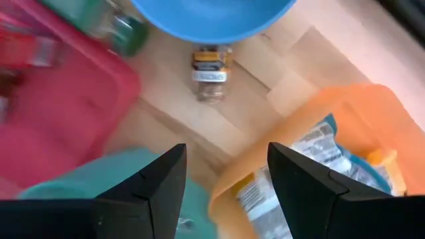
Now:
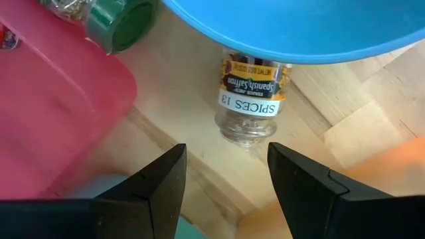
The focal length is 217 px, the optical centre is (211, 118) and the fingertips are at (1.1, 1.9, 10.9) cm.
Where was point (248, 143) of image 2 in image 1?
[213, 101]
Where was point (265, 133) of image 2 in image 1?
[222, 93]
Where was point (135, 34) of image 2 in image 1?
[137, 46]
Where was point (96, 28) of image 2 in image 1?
[116, 44]
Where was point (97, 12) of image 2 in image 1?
[117, 36]
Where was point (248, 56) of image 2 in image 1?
[203, 48]
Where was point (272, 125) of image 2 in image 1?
[226, 88]
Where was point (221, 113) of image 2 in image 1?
[195, 85]
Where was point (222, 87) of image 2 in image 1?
[192, 69]
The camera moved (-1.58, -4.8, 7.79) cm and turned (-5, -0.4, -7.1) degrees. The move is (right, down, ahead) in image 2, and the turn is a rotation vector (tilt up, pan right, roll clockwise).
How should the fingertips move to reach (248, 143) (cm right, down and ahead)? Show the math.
Match in image 1: (213, 101)
Lens distortion: small
Corrected for the turn = (213, 101) rotated by (5, 0.4, 7.1) degrees = (218, 82)
Shift in y = 82 - 143 = -61 px
Pixels from centre = 82 - 118 = -36 px
Depth = (focal length × move down - pixels from centre × move ahead) / shift = (217 × (-4.8) - (-36) × 7.79) / (-61) = (-1041.6 - (-280.44)) / (-61) = -761.16 / (-61) = 12.5 cm
Right of the camera = (x - centre x) × depth / focal length = (248 - 211) × 12.5 / 217 = 2.1 cm
Down from the camera = (y - centre y) × depth / focal length = (143 - 118) × 12.5 / 217 = 1.4 cm
From the fingertips = (right, down, depth) - fingertips = (2.1, 1.4, 12.5) - (1.1, 1.9, 10.9) = (1.0, -0.5, 1.6) cm
Is that point where the fingertips would close? no
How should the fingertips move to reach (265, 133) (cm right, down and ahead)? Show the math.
Match in image 1: (222, 93)
Lens distortion: small
Corrected for the turn = (222, 93) rotated by (5, 0.4, 7.1) degrees = (228, 75)
Shift in y = 75 - 133 = -58 px
Pixels from centre = 75 - 118 = -43 px
Depth = (focal length × move down - pixels from centre × move ahead) / shift = (217 × (-4.8) - (-43) × 7.79) / (-58) = (-1041.6 - (-334.97)) / (-58) = -706.63 / (-58) = 12.2 cm
Right of the camera = (x - centre x) × depth / focal length = (265 - 211) × 12.2 / 217 = 3.0 cm
Down from the camera = (y - centre y) × depth / focal length = (133 - 118) × 12.2 / 217 = 0.8 cm
From the fingertips = (right, down, depth) - fingertips = (3.0, 0.8, 12.2) - (1.1, 1.9, 10.9) = (1.9, -1.1, 1.3) cm
Is that point where the fingertips would close? no
